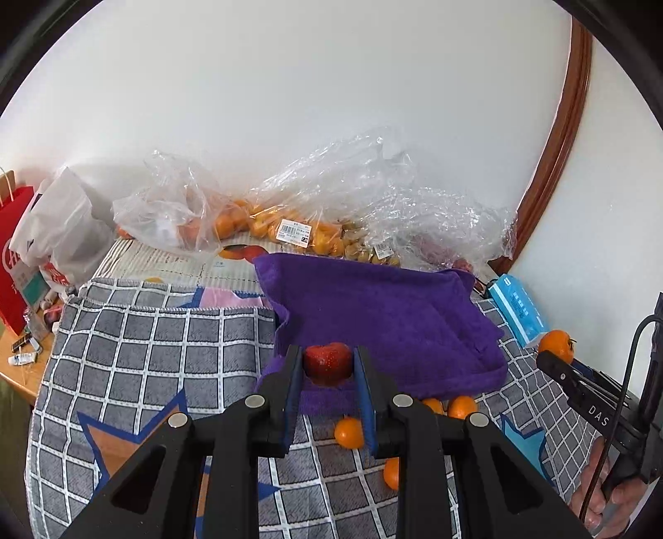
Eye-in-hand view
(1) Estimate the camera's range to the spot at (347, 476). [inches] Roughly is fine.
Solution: 7 in
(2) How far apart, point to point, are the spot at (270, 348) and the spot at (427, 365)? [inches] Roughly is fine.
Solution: 8 in
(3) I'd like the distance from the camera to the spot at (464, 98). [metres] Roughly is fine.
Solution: 0.37 m
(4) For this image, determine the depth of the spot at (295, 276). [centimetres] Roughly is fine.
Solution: 34 cm
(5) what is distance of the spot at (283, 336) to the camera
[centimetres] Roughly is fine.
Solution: 25 cm
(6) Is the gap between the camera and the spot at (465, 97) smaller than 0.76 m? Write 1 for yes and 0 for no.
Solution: 1
